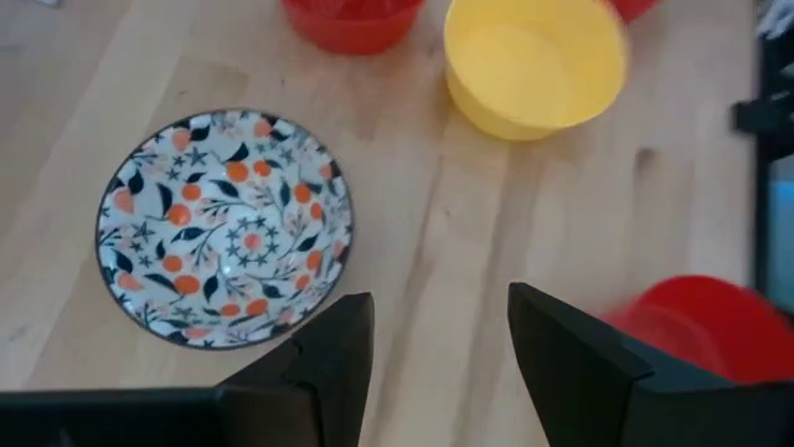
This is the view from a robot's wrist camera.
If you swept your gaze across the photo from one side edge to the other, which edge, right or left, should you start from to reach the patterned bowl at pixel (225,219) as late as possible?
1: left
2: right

2

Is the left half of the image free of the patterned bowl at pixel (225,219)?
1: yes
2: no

2

